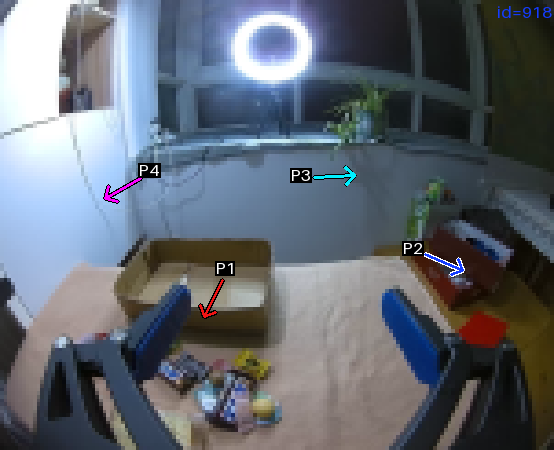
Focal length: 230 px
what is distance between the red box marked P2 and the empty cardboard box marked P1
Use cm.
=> 77.8 centimetres
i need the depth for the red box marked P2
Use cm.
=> 58.1 centimetres
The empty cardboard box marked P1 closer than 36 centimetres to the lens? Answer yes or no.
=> Yes
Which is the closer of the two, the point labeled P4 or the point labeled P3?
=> The point labeled P4
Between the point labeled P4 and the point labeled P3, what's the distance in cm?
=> 86.4 centimetres
